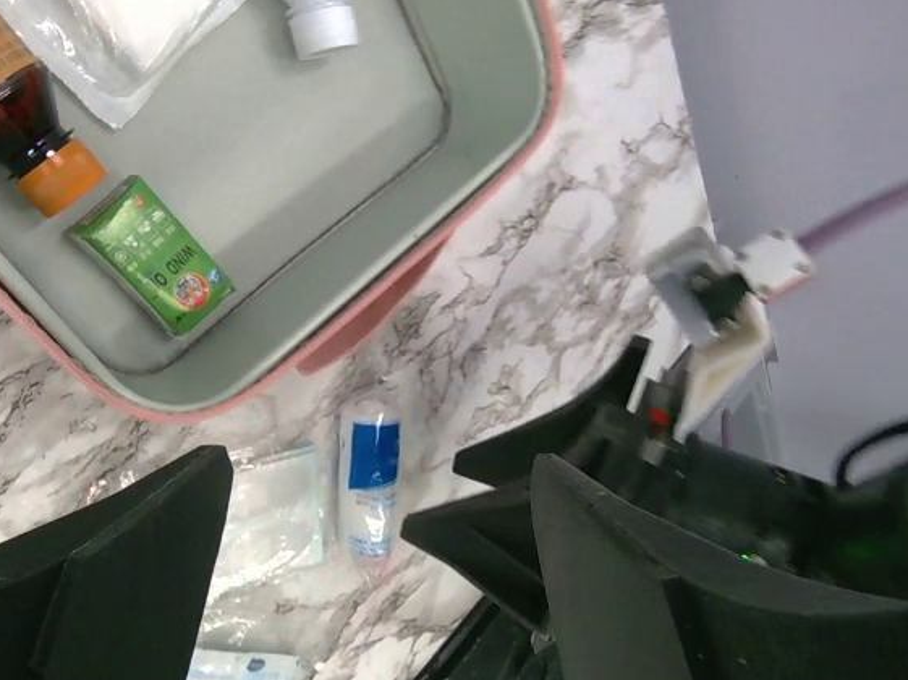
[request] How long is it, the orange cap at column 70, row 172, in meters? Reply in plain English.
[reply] The estimate for the length of the orange cap at column 70, row 172 is 0.028 meters.
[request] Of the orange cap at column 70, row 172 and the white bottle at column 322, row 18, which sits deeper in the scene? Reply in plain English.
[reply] When the orange cap at column 70, row 172 and the white bottle at column 322, row 18 are compared by camera distance, the farther is the white bottle.
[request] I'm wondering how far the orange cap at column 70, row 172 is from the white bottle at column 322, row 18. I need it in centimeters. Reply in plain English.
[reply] The actual distance between the white bottle at column 322, row 18 and the orange cap at column 70, row 172 is close to 12.9 centimeters.
